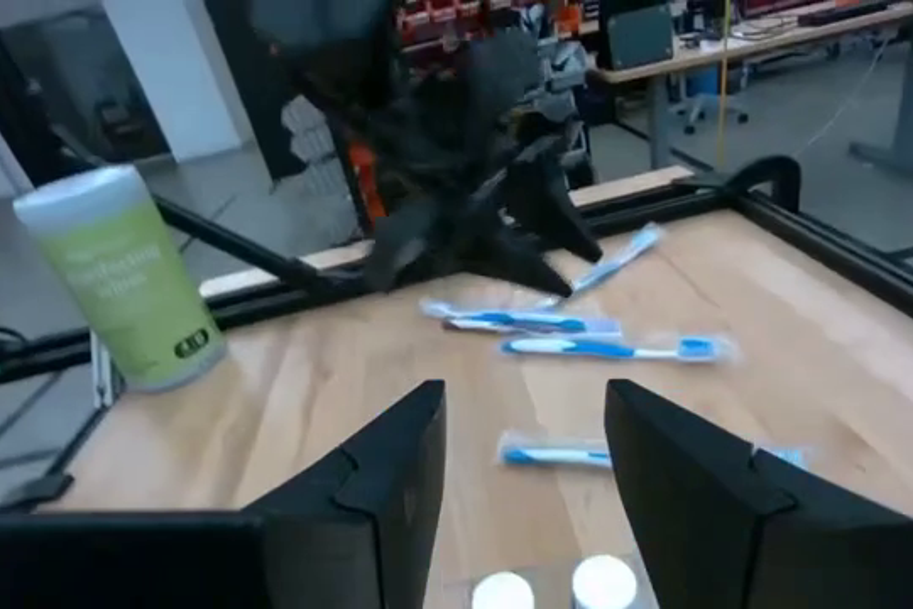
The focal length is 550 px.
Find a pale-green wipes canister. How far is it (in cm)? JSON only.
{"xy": [92, 219], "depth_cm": 47.6}
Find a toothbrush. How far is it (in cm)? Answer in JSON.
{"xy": [697, 349], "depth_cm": 43.3}
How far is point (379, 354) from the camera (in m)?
0.53
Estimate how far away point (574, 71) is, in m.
2.00
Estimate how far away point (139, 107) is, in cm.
490.2
